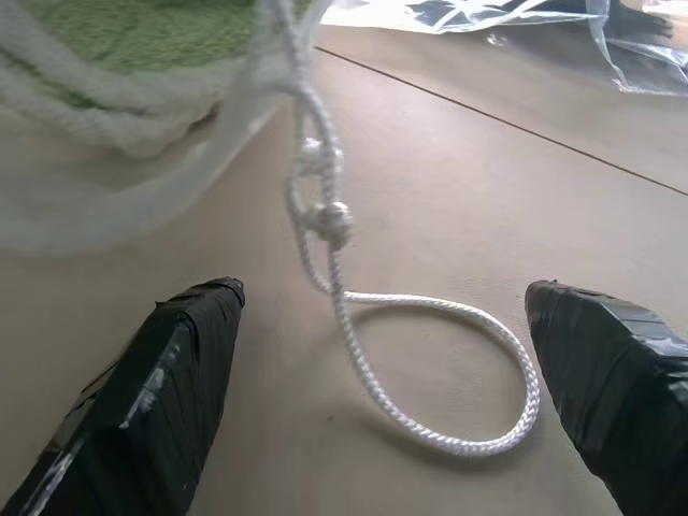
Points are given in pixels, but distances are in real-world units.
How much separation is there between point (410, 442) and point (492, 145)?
12.6 centimetres

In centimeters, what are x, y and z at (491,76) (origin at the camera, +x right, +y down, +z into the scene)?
(7.6, -9.0, 20.9)

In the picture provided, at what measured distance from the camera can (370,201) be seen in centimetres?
13.8

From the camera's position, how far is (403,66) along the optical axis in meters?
0.202

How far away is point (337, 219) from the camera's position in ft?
0.381

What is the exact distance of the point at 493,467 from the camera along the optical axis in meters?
0.093

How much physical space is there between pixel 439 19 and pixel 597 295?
163mm

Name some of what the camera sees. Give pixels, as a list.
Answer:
- knot [328,220]

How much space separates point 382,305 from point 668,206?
13.0 cm

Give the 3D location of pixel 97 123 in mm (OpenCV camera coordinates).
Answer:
(-63, -35, 109)

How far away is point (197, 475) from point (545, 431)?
0.078m

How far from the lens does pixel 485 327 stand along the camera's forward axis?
0.115 metres

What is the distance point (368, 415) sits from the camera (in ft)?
0.314

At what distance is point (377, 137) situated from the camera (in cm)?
16.3

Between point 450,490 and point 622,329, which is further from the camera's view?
point 450,490

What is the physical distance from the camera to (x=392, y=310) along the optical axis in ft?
0.375

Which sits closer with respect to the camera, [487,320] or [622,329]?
[622,329]

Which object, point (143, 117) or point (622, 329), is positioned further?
point (143, 117)
